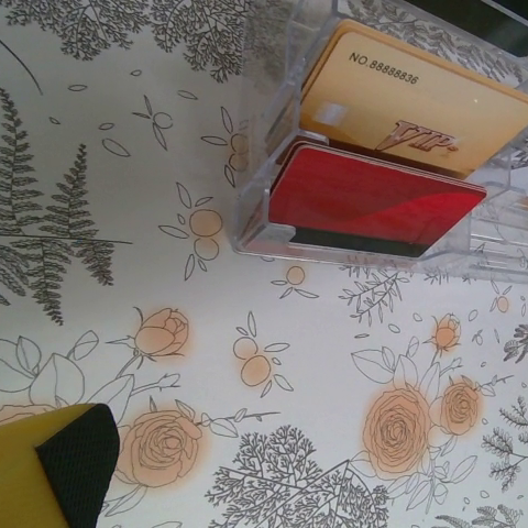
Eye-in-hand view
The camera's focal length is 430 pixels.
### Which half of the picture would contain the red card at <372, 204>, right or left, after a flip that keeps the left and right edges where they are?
Right.

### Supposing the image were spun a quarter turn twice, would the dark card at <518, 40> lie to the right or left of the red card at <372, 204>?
Left.

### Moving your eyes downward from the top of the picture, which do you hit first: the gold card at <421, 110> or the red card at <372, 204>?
The gold card.

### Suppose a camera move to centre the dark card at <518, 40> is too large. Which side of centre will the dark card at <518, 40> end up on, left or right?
Left.

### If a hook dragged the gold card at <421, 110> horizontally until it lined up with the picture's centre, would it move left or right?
Left.

